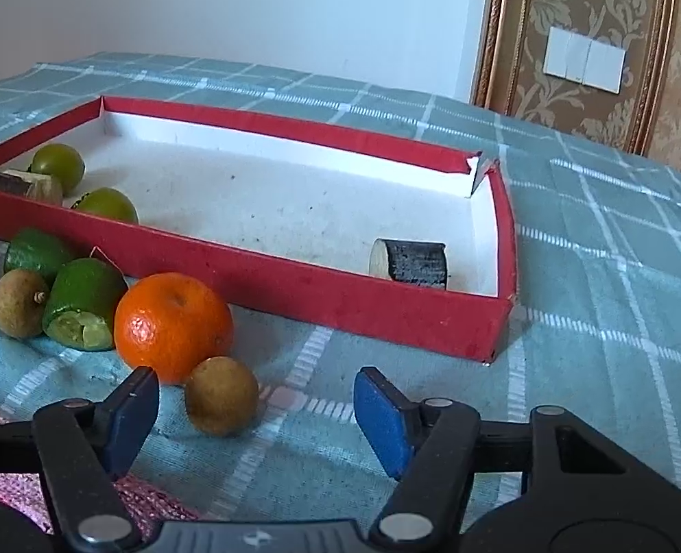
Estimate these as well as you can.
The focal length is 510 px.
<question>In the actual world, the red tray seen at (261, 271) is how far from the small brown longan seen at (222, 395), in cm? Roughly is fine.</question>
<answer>7 centimeters.</answer>
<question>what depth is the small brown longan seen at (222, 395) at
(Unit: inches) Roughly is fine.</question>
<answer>6 inches.</answer>
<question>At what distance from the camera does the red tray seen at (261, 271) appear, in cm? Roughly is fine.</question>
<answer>21 centimeters.</answer>
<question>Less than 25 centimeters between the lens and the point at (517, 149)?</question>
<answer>Nope.</answer>
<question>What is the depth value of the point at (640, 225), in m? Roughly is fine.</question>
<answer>0.41 meters.</answer>
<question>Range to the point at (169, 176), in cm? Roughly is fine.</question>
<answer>33 centimeters.</answer>
